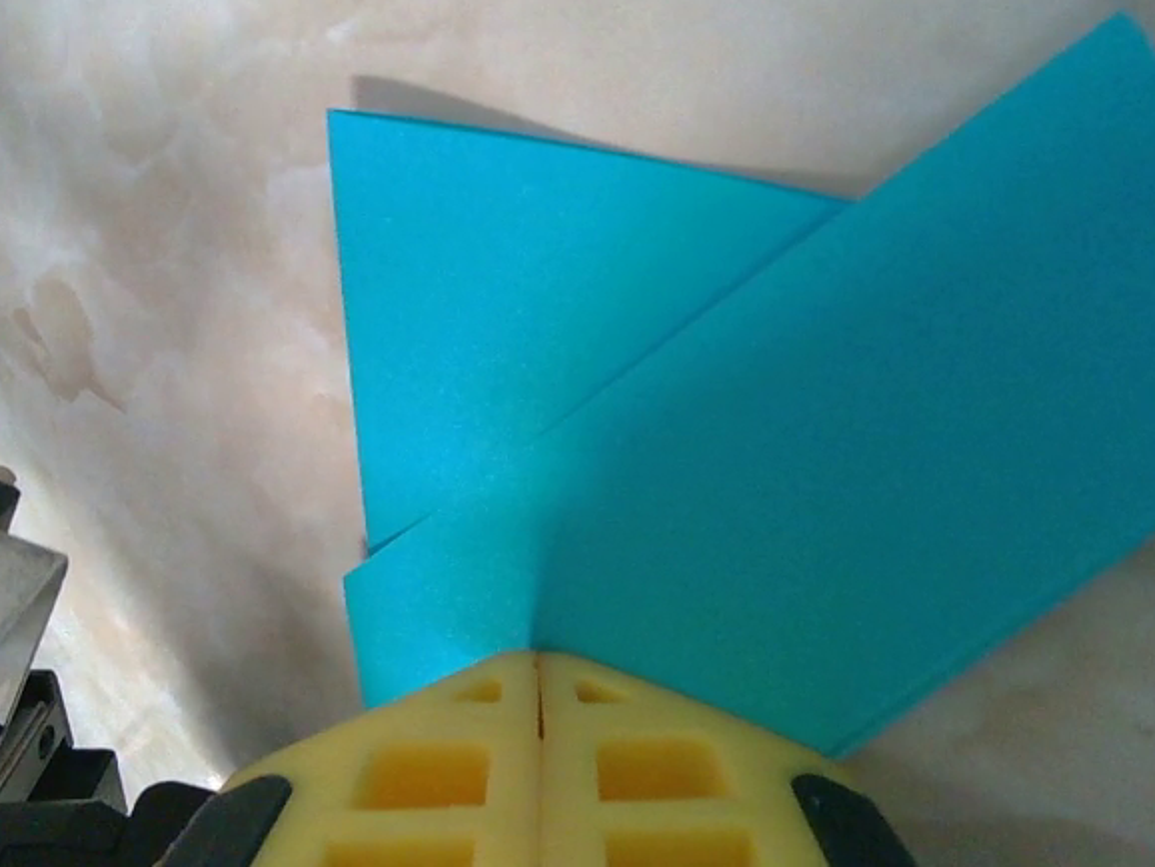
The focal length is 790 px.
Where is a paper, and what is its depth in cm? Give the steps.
Position in the image: (908, 436)
Opposite edges: (714, 309), (966, 662)
Apparent size = √((966 − 714)² + (662 − 309)²) = 434 px
Real size ≈ 3.3 cm
Depth = focal length × real size ÷ apparent size = 790 × 3.3 ÷ 434 = 6.0 cm
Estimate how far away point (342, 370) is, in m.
0.098
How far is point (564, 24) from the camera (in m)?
0.062
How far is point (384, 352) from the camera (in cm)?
8.9
